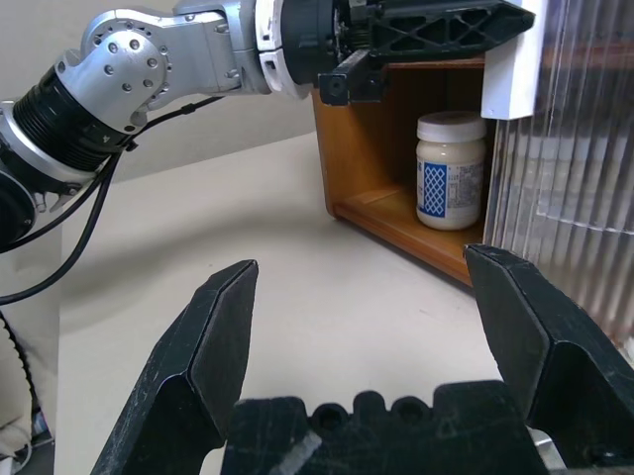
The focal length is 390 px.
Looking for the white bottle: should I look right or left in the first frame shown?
Right
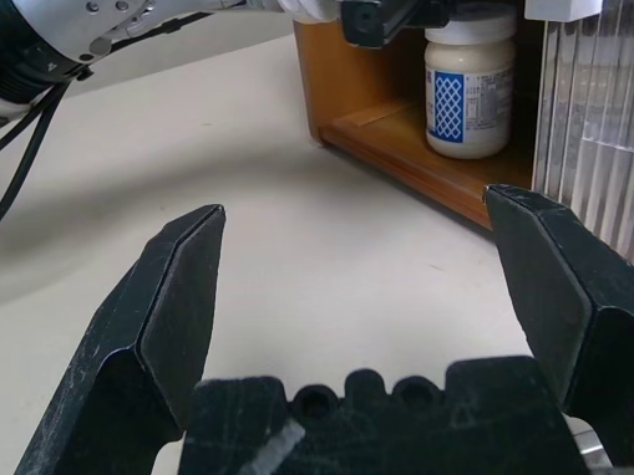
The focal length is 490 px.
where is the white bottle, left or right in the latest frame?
Right
